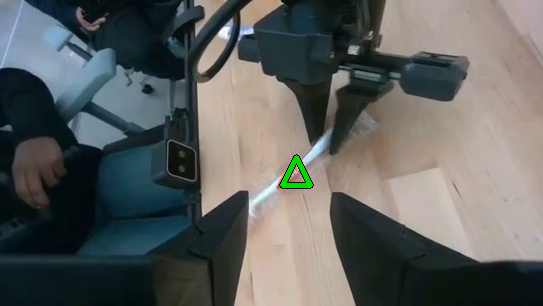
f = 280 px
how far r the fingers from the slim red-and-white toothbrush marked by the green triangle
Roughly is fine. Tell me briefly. roughly 17cm
